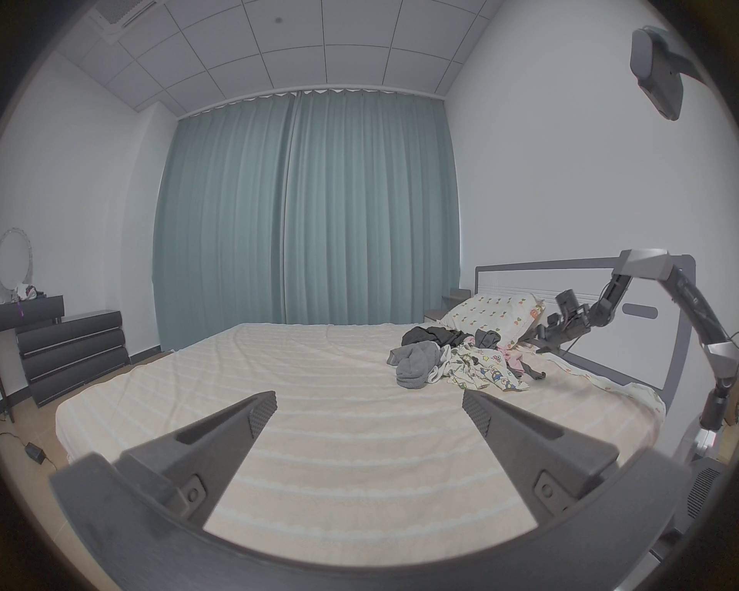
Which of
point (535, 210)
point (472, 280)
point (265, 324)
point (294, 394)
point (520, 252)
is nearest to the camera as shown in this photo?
point (294, 394)

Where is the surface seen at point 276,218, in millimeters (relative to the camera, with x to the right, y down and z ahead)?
(-837, -699, 1666)

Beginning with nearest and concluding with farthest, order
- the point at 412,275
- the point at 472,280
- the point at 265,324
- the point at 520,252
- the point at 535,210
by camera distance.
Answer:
the point at 535,210 < the point at 520,252 < the point at 265,324 < the point at 472,280 < the point at 412,275

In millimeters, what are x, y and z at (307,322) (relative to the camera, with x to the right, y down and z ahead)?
(-555, 252, 1781)

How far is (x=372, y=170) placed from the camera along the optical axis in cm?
171.5

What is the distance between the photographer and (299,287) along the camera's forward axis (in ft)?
5.72

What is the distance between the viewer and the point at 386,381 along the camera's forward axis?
66.7cm

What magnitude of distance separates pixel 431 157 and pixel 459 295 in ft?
4.70

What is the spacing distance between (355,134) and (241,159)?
118.2cm

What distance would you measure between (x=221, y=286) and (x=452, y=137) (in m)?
2.85

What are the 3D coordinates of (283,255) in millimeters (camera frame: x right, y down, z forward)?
(-765, -356, 1695)

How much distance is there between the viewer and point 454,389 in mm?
586

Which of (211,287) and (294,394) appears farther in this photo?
(211,287)

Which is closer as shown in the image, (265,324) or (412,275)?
(265,324)

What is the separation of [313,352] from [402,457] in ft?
2.24

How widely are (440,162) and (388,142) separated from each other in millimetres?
572

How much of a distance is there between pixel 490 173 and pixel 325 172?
143.2 centimetres

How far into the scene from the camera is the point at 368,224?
5.780ft

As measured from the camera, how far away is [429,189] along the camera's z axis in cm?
178.7

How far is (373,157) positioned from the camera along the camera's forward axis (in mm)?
1705

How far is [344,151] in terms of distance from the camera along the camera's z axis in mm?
1674

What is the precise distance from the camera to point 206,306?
1665mm
